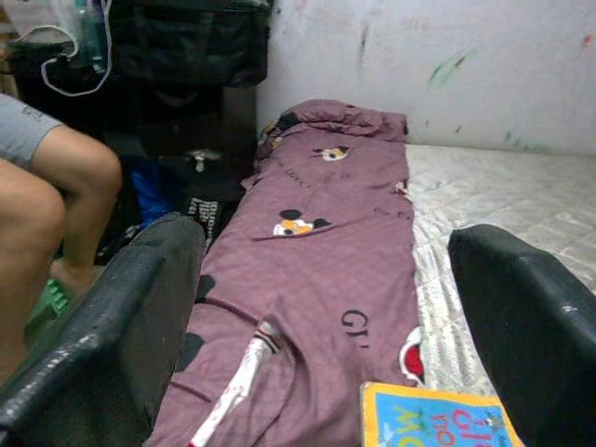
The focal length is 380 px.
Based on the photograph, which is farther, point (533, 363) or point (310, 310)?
point (310, 310)

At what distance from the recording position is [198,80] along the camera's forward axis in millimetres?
1055

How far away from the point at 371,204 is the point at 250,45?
1.832 ft

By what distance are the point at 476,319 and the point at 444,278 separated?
67.6 cm

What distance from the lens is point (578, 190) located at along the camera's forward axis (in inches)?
44.21

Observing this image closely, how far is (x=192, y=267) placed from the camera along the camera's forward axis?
0.298 feet

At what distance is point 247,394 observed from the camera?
16.26 inches

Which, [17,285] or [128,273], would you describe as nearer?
[128,273]

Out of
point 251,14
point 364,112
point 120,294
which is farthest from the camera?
point 364,112

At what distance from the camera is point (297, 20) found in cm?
133.4

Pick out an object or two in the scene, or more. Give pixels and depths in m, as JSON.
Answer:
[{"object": "colourful book", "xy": [439, 419], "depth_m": 0.449}]

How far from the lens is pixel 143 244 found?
75 millimetres

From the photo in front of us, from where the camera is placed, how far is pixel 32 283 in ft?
2.432

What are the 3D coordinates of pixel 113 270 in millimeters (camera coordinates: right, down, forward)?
(-33, 9, 66)

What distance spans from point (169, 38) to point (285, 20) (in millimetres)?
490

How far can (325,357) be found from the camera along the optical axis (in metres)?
0.456

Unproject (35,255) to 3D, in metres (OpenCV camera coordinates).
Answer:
(-0.493, 0.065, 0.712)

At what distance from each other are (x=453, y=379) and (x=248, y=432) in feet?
0.975
